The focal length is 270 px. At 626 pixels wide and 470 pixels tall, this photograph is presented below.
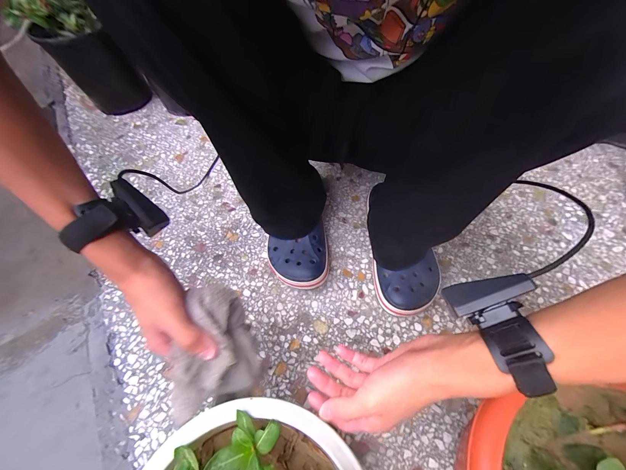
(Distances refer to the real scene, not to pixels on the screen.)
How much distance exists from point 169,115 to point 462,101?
0.77m

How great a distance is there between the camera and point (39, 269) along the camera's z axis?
1.984ft

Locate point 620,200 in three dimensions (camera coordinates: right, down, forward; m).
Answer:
(0.677, -0.077, 0.589)

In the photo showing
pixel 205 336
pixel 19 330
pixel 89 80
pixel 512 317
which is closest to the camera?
pixel 512 317

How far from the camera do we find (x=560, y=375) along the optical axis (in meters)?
0.19

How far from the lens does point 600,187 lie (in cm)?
62.2

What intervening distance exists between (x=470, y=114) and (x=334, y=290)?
0.34m

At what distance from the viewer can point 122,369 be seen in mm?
436

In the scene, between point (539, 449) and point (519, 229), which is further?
point (519, 229)

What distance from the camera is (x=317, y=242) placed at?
0.49 m

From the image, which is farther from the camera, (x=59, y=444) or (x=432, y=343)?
(x=59, y=444)

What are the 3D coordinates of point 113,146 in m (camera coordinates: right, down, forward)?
(-0.528, -0.233, 0.707)

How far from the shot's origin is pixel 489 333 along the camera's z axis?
21.6cm

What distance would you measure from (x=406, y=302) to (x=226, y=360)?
291 mm

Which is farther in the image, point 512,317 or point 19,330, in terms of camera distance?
point 19,330

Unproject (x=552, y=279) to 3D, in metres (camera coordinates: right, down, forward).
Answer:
(0.452, 0.084, 0.504)

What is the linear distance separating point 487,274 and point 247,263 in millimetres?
466

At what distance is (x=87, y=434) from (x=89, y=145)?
0.66 meters

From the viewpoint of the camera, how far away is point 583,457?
0.844ft

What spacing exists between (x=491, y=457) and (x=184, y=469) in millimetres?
253

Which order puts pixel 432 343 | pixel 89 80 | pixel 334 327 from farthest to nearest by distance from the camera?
pixel 89 80, pixel 334 327, pixel 432 343

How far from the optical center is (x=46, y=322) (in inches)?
22.16

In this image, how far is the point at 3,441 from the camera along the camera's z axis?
456 mm
